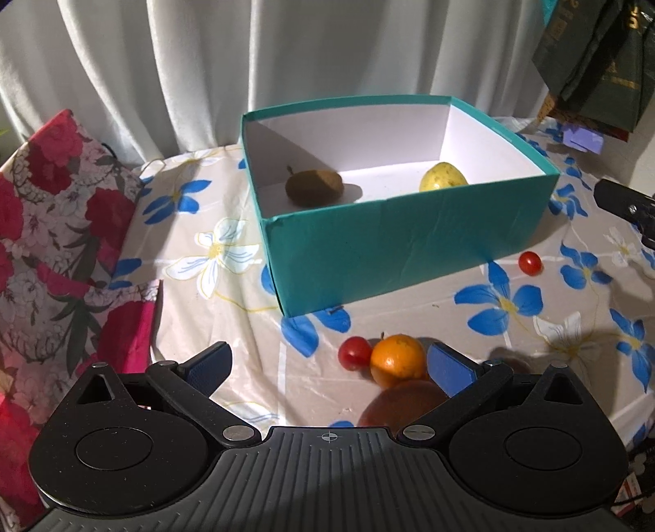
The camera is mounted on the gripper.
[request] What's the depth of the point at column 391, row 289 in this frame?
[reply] Along the camera's viewing axis, the point at column 391, row 289 is 0.271 metres out.
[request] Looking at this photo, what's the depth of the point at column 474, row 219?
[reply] The distance from the camera to the point at column 474, row 219 comes out to 0.230 metres.
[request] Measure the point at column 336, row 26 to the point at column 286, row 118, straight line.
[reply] The real-world distance between the point at column 336, row 26 and the point at column 286, row 118 is approximately 0.216 metres.
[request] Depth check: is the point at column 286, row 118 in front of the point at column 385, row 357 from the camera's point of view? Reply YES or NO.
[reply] NO
